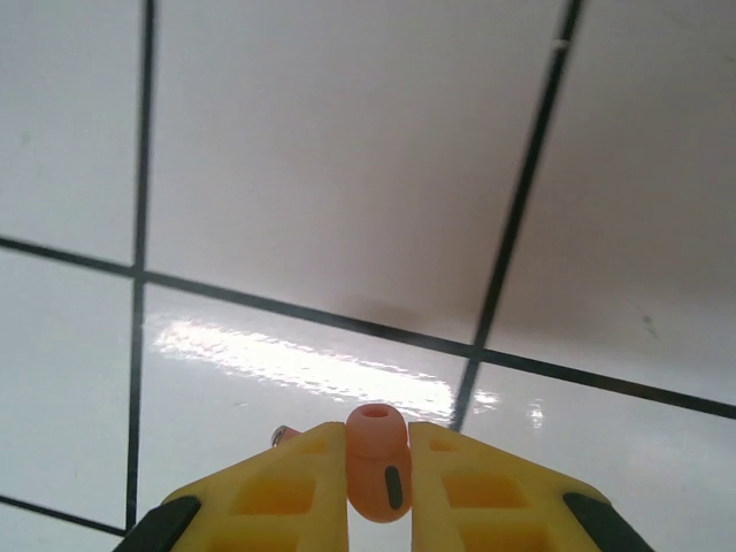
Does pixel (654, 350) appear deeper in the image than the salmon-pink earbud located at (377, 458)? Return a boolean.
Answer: true
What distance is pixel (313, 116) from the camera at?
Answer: 11.3 centimeters
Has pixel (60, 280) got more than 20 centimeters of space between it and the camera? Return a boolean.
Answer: false
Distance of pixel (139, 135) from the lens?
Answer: 12.1 centimeters
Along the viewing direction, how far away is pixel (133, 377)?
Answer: 14.3 centimeters
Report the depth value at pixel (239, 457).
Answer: 14.6 centimeters
